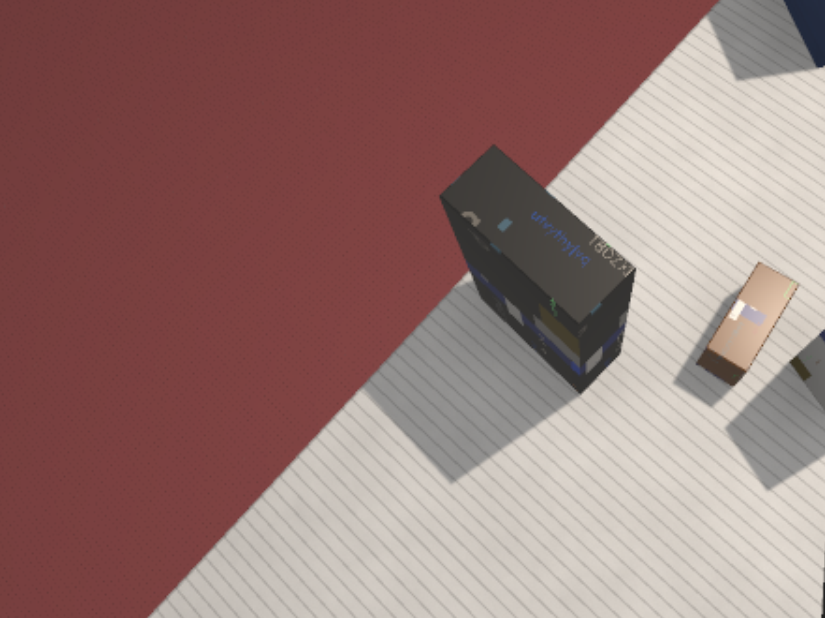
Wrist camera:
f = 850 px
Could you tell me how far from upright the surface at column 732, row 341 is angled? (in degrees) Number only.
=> 90
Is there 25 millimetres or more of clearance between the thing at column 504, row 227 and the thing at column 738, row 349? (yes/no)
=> Yes
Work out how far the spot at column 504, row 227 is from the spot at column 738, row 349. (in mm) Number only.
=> 177
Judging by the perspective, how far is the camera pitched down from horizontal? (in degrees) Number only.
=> 71
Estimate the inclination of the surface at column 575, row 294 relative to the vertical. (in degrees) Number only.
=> 90
